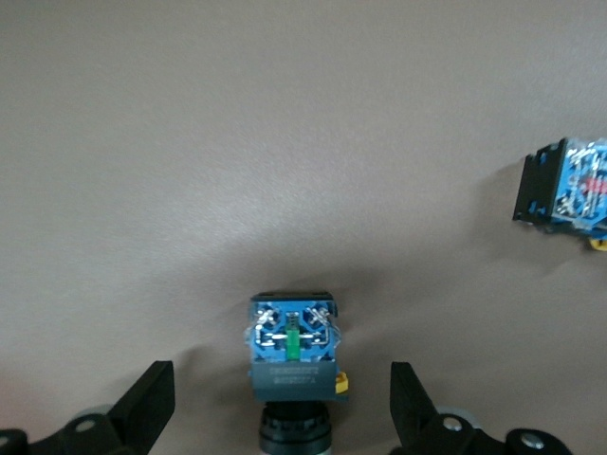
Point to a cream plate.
Not in frame
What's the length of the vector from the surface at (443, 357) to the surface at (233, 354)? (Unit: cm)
9.7 centimeters
